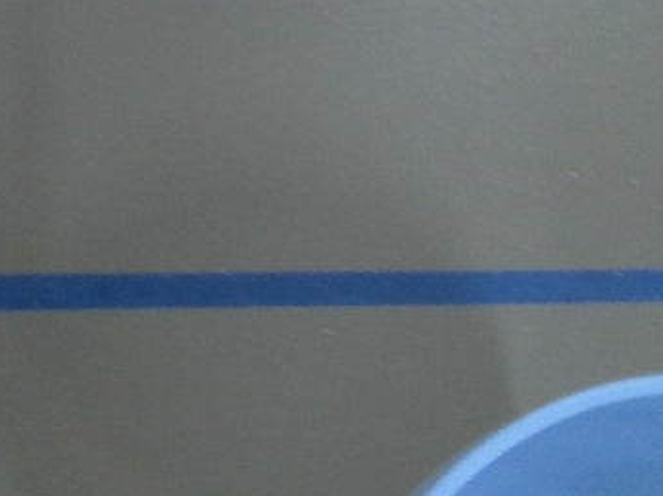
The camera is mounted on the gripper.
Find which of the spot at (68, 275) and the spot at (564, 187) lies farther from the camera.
the spot at (564, 187)
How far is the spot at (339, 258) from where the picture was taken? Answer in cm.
26.3 cm
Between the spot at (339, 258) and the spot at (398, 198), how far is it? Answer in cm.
2.5 cm
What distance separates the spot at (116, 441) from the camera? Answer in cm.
24.4 cm
